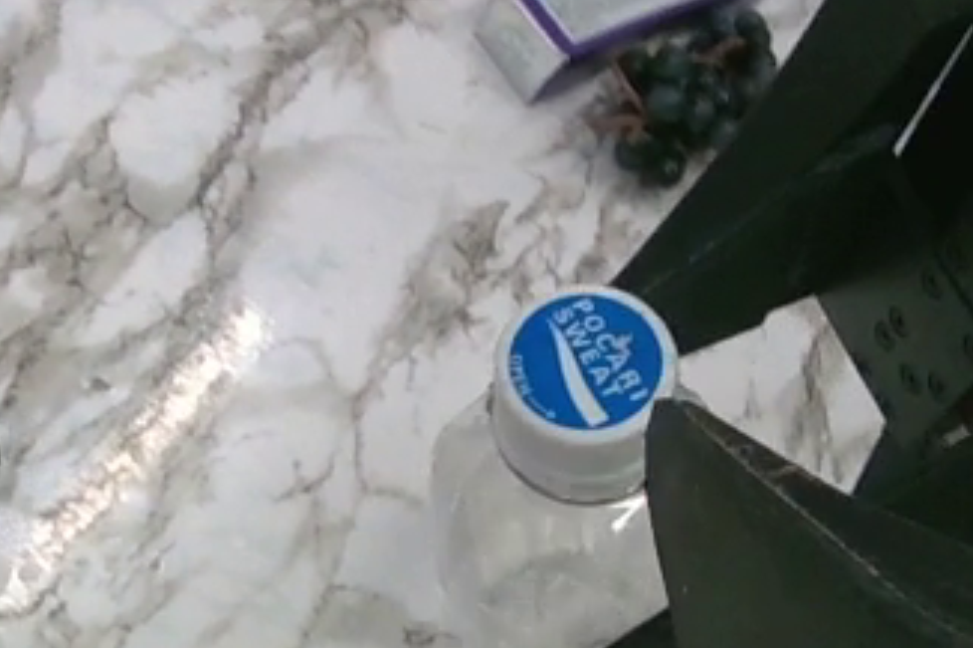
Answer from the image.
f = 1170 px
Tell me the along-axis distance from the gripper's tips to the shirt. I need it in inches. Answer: No shirt in view
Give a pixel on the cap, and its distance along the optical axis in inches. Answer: (x=586, y=365), 7.4 inches
